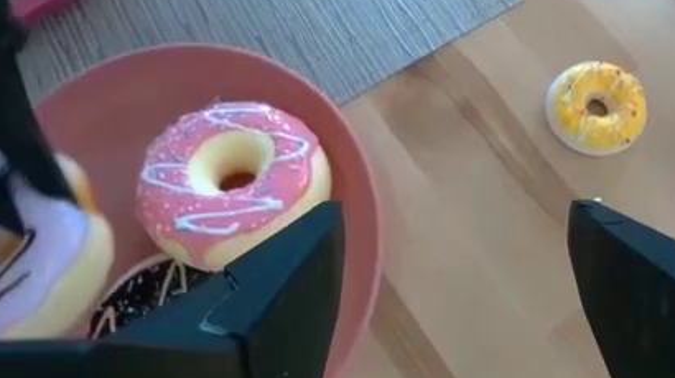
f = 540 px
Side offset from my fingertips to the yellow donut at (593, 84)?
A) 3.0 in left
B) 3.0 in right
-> B
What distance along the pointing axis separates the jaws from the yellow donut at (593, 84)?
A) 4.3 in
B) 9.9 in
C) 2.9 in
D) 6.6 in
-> D
